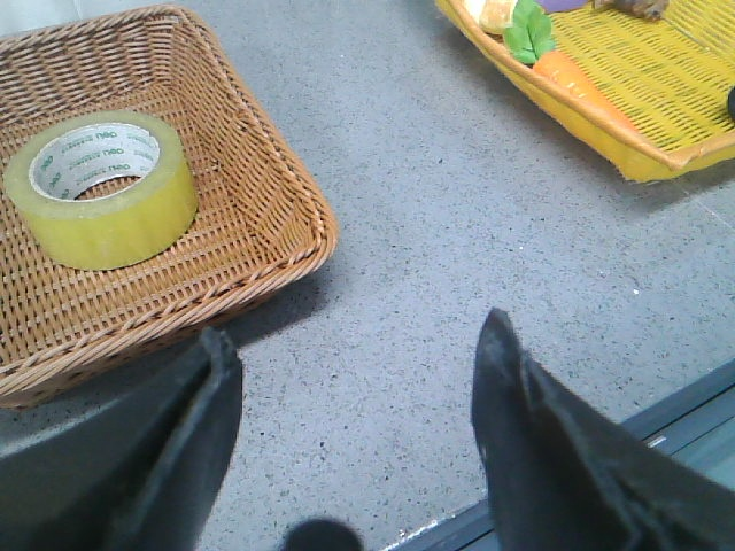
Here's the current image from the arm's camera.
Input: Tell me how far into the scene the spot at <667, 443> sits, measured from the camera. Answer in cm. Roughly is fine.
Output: 31 cm
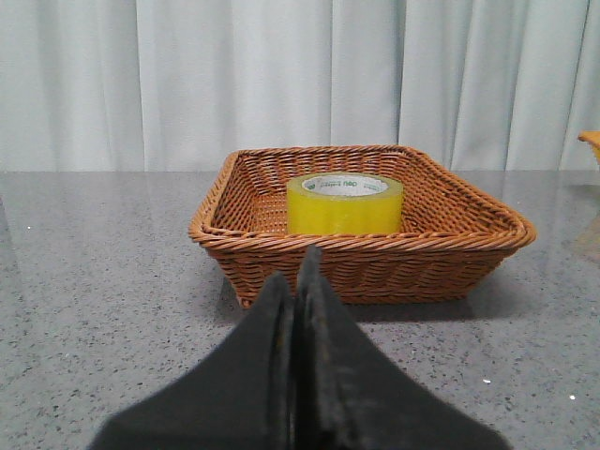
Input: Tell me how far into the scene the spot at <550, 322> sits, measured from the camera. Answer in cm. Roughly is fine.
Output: 33 cm
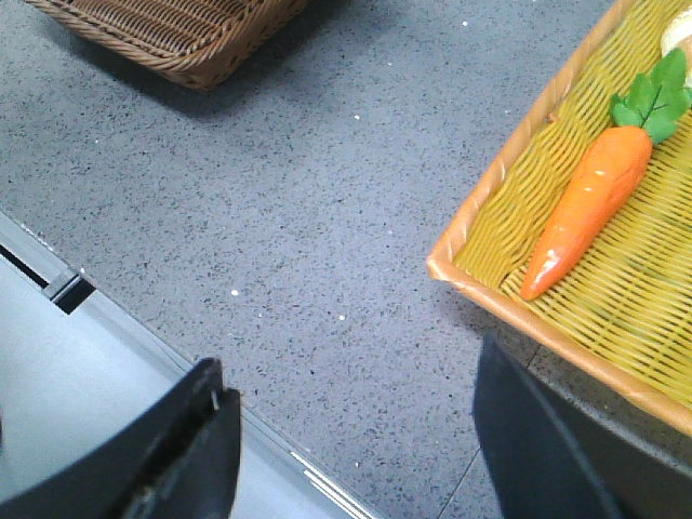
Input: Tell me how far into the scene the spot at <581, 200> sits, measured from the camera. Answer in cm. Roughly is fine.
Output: 33 cm
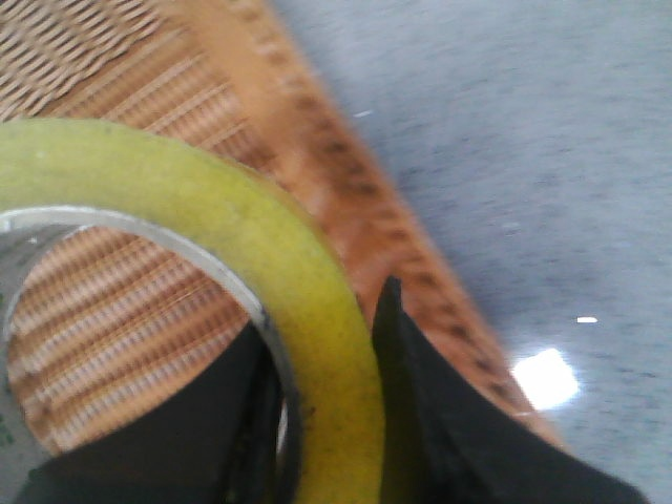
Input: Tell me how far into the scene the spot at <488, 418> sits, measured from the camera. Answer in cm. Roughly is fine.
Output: 8 cm
